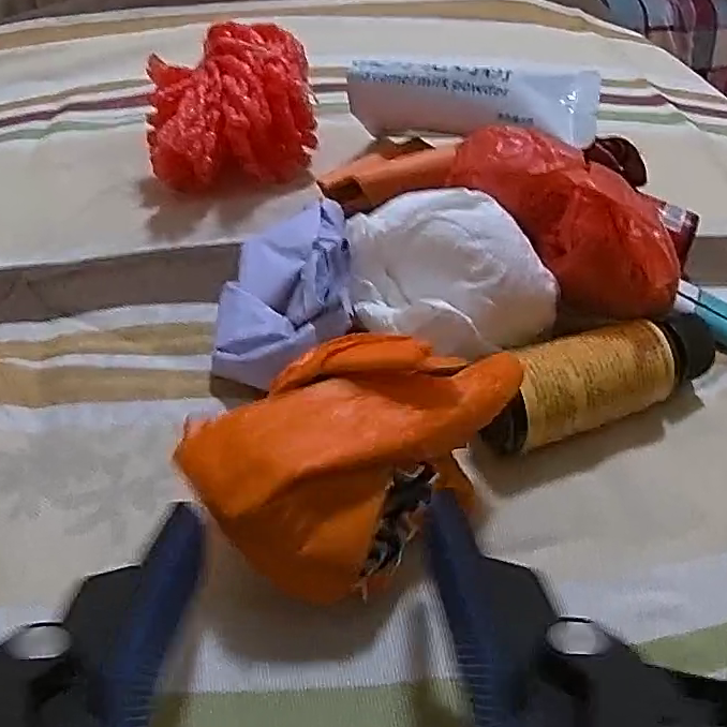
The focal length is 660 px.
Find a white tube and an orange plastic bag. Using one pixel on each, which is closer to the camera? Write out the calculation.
White tube: at (396, 94), depth ≈ 22.1 cm
Orange plastic bag: at (294, 472), depth ≈ 11.4 cm
Comparison: 11.4 < 22.1
Closer: orange plastic bag
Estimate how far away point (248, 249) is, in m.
0.183
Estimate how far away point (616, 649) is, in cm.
7.2
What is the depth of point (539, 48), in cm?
33.4
